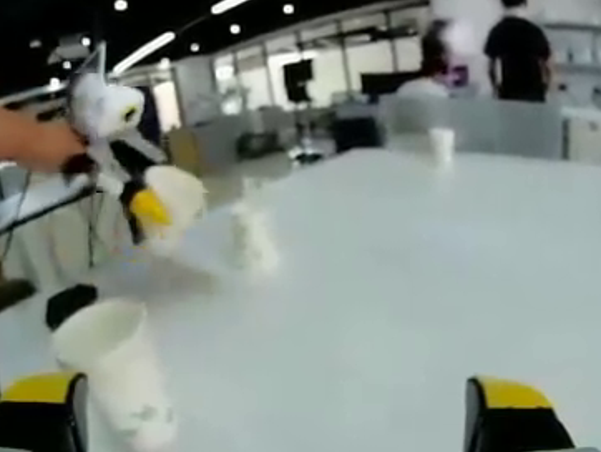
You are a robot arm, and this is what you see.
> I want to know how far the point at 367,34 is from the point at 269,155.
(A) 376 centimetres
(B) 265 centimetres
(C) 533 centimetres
B
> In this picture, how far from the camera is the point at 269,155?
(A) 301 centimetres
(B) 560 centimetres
B
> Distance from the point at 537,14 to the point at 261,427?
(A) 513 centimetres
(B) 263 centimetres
A
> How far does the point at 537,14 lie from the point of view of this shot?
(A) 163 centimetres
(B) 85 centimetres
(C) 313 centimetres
C
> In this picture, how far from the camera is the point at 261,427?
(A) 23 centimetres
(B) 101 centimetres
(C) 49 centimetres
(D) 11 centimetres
A
